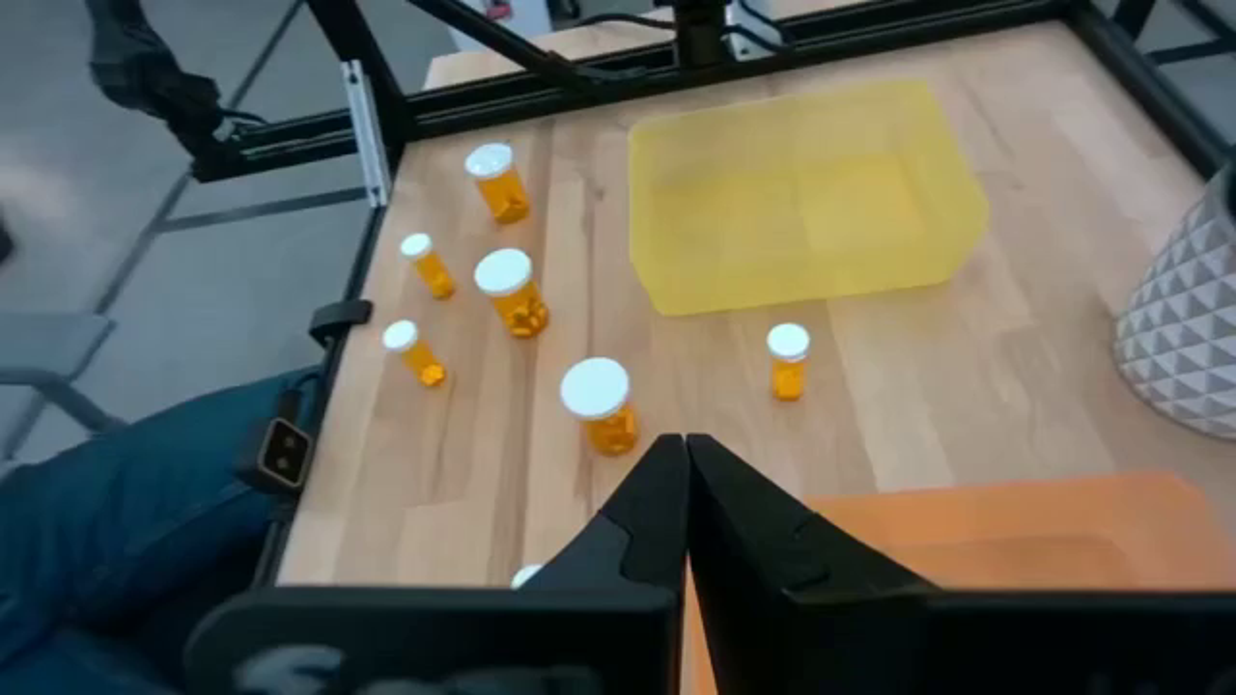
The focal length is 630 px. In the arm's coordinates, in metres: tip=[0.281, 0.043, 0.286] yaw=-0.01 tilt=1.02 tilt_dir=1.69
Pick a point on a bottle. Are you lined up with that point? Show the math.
Bottle: at (593, 392)
Going straight down, the gripper lands: below the picture
Error right in the picture ~ -0.080 m
Error up in the picture ~ 0.171 m
Picture right, in the arm's axes = (cos(yaw), sin(yaw)) = (cos(-0.01), sin(-0.01)) = (1.000, -0.010)
Picture up, in the arm's axes = (-sin(yaw), cos(yaw)) = (0.010, 1.000)
Move = error right * picture right + error up * picture up = -0.080 * (1.000, -0.010) + 0.171 * (0.010, 1.000) = (-0.078, 0.172) m
New position = tip + move = (0.281, 0.043) + (-0.078, 0.172) = (0.203, 0.215) m
Distance to move = sqrt((-0.078)**2 + 0.172**2) = 0.189 m
Lined up (within 0.02 m)? 0.189 >= 0.02, so no
